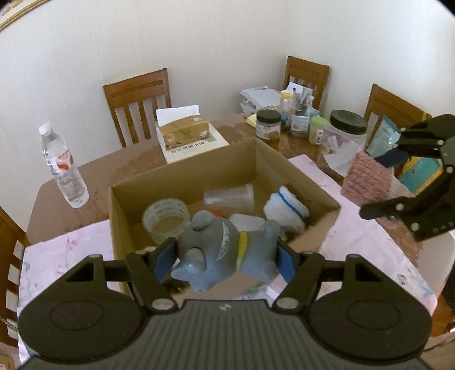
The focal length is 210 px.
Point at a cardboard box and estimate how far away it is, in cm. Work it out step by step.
Position in the image: (179, 133)
Opposite edges: (182, 118), (189, 143)
Size in pixels = sqrt((189 - 182)^2 + (143 - 118)^2) = 26 px
Physical size: about 7.1 cm
Distance from the camera = focal length * physical size / size in pixels = 210 * 7.1 / 26 = 57.3 cm
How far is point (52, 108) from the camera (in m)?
0.860
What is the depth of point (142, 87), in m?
1.046
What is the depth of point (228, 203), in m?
0.369
